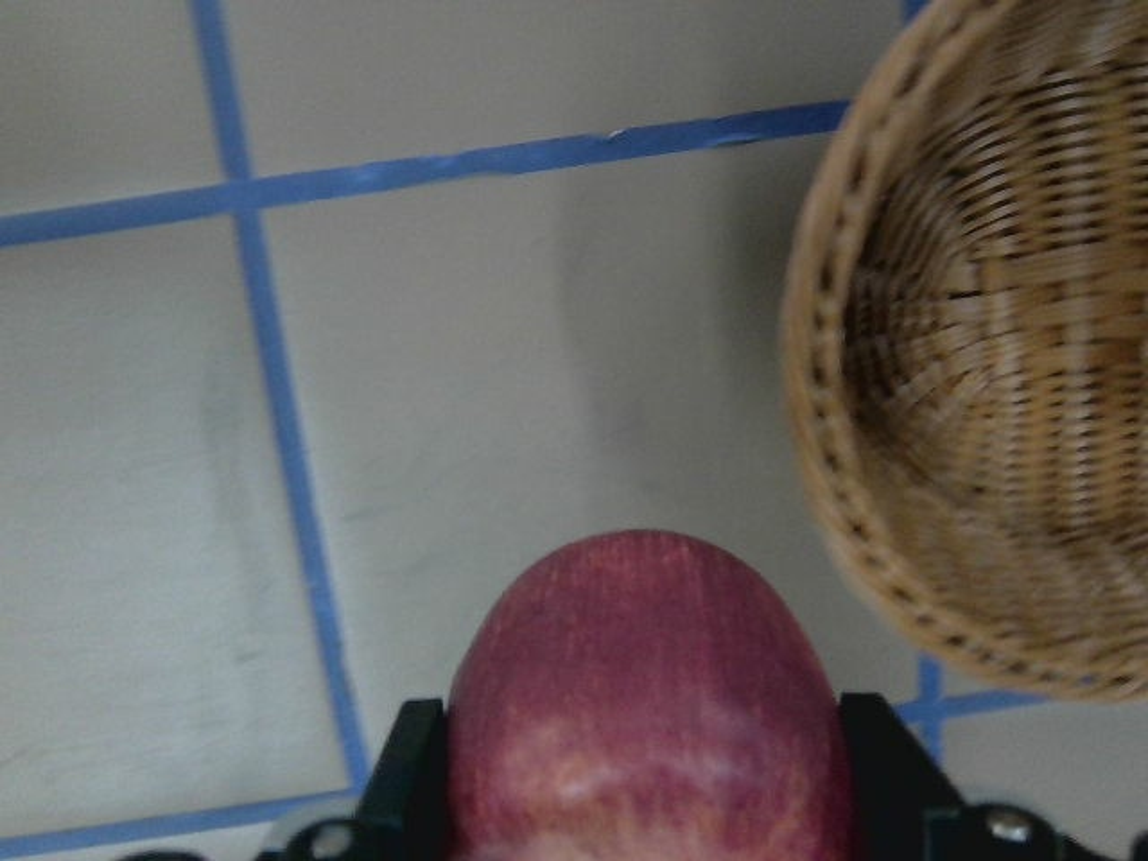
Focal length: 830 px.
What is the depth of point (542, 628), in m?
0.155
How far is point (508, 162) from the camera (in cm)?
28.5
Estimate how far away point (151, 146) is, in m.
0.278
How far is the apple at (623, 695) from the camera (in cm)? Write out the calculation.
Actual span ~ 6.9 cm
Opposite edges: (451, 695), (833, 695)
Apparent span = 833 - 451 = 382 px
Depth = focal length * actual span / apparent span = 830 * 6.9 / 382 = 15.0 cm
